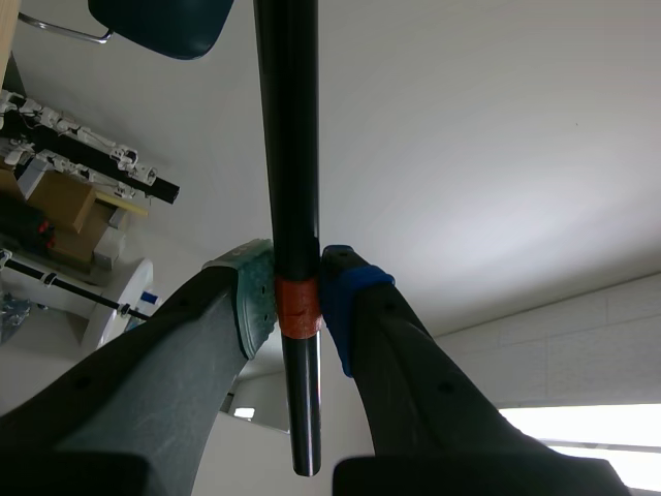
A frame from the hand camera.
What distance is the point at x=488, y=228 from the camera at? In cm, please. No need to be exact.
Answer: 160 cm.
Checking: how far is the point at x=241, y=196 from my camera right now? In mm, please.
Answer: 1827 mm.
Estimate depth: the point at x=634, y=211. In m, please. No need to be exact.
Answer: 1.31 m.
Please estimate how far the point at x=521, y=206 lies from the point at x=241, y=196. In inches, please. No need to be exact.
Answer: 46 in.
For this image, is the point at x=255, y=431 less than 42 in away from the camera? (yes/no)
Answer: No.
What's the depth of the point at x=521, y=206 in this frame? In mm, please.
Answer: 1434 mm.
